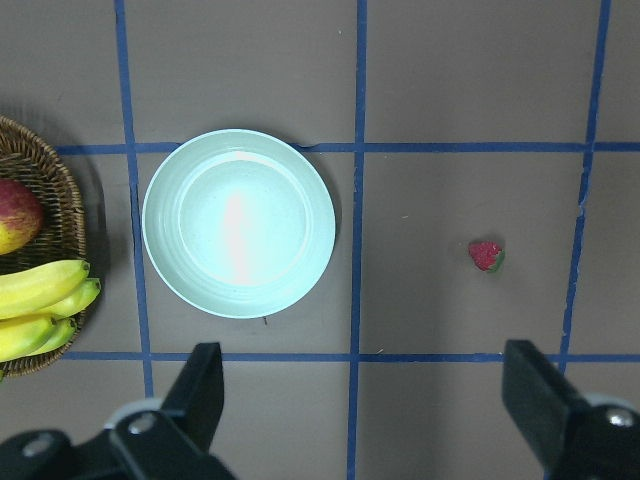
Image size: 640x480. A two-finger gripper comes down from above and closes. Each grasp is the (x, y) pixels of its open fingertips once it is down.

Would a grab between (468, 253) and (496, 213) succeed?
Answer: No

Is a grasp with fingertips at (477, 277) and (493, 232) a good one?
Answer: Yes

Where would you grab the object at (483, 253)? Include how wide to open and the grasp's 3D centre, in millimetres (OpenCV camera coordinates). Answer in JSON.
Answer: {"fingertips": [[469, 272], [500, 236]], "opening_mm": 51, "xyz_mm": [168, 17, 501]}

